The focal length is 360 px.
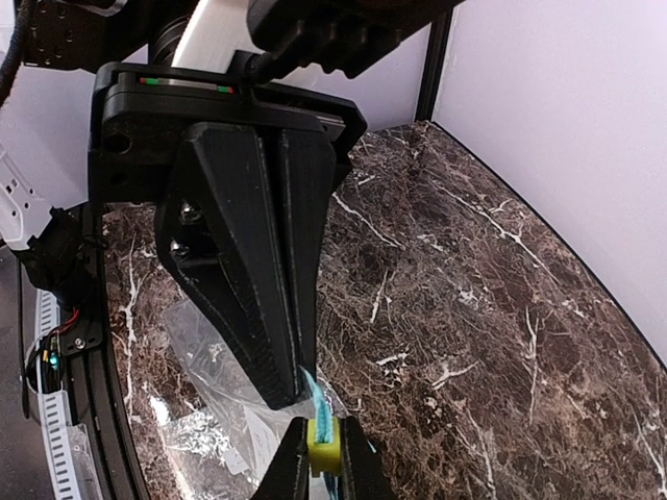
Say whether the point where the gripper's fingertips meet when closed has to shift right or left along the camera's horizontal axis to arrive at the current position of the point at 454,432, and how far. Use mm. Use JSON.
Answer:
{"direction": "right", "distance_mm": 146}

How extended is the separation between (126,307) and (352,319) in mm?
306

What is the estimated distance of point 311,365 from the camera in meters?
0.09

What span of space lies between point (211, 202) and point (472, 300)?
0.44 metres

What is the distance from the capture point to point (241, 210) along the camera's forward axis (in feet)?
0.29

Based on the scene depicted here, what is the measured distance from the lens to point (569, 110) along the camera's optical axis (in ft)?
1.50

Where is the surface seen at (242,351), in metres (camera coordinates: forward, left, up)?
(0.103, 0.025, -0.030)

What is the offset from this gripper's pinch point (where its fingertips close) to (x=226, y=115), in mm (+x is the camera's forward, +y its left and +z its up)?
(0, 28, 90)

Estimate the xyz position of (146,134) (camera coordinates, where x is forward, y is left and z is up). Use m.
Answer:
(0.087, 0.049, 0.032)

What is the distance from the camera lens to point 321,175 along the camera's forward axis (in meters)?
0.11

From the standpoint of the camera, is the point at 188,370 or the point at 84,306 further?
the point at 84,306

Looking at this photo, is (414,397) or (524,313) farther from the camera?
(524,313)

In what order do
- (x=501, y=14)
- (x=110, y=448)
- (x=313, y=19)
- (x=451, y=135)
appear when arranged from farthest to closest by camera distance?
1. (x=451, y=135)
2. (x=501, y=14)
3. (x=110, y=448)
4. (x=313, y=19)

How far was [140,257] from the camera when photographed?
1.602 feet

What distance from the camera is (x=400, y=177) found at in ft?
2.01

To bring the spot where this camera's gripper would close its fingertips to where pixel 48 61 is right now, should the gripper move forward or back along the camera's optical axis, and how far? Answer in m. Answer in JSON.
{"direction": "forward", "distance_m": 0.040}

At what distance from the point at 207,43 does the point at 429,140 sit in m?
0.68

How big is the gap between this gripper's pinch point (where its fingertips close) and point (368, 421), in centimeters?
29.9

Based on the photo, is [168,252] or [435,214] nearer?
[168,252]

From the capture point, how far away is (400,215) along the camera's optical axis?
21.85 inches

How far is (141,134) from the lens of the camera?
8.6 cm

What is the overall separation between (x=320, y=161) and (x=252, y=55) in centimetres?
4.3

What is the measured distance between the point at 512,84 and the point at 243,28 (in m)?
0.63

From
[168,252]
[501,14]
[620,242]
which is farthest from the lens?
[501,14]

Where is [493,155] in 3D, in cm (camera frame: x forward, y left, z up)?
(64.8, -34.2, 19.2)

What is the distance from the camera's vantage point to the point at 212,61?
9.8cm

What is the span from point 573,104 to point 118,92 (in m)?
0.62
